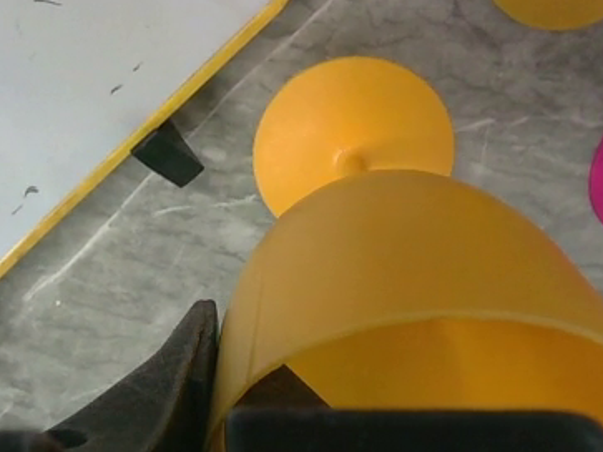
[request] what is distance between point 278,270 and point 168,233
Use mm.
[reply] around 184 millimetres
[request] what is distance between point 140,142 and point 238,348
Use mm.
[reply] around 150 millimetres
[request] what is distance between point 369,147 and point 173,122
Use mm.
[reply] around 84 millimetres
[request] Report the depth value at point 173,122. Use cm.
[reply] around 26.9 centimetres
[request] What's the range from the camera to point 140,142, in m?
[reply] around 0.233 metres
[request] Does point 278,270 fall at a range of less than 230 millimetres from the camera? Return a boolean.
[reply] true
